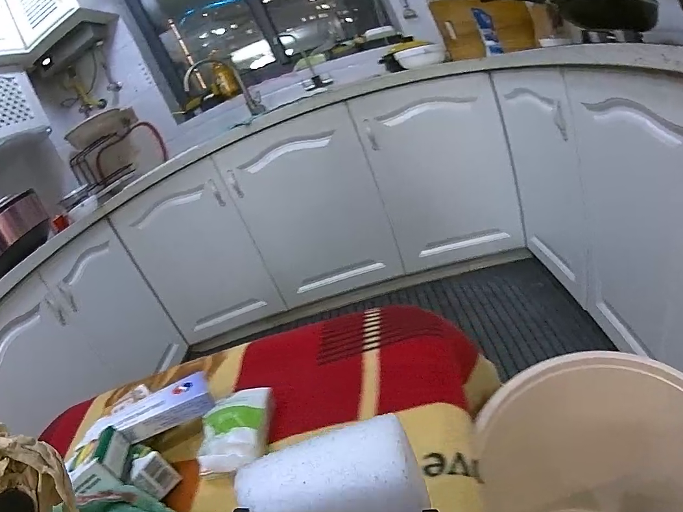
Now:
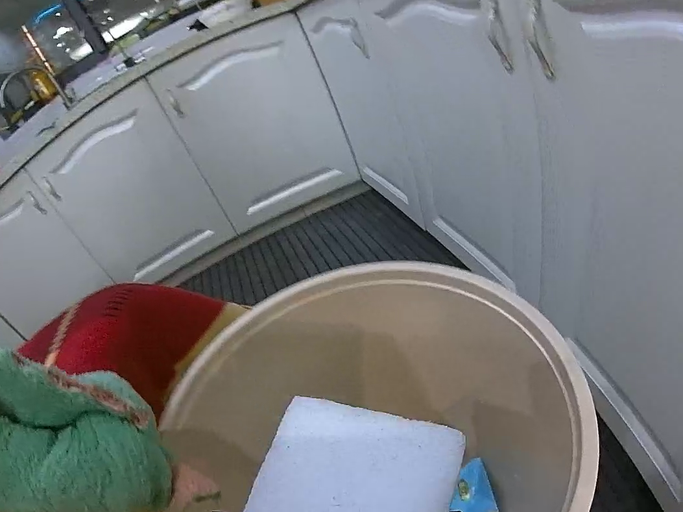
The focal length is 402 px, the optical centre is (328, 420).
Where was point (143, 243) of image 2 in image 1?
[315, 260]
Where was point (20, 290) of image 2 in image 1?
[180, 272]
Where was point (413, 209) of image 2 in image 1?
[578, 288]
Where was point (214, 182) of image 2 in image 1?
[394, 219]
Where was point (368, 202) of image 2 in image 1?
[529, 269]
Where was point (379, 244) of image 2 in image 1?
[538, 312]
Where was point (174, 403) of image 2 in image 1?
[478, 434]
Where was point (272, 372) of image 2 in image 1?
[532, 418]
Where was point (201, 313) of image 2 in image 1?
[468, 353]
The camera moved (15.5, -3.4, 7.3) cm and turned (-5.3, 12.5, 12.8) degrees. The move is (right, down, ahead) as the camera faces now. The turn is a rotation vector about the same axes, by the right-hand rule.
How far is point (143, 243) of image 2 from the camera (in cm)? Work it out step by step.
In image 1: (315, 260)
Lens distortion: too large to triangulate
Depth by eye ~ 113.5 cm
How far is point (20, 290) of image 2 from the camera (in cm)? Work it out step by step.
In image 1: (180, 272)
Lens distortion: too large to triangulate
Depth by eye ~ 105.7 cm
